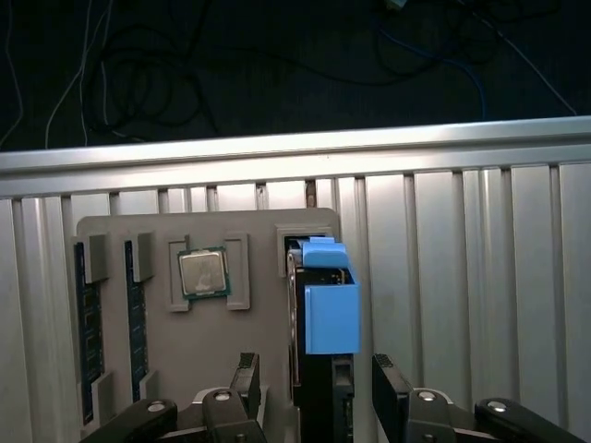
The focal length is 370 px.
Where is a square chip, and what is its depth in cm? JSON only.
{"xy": [204, 272], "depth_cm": 27.6}
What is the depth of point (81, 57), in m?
1.11
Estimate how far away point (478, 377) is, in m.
0.30
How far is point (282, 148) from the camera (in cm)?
29.3
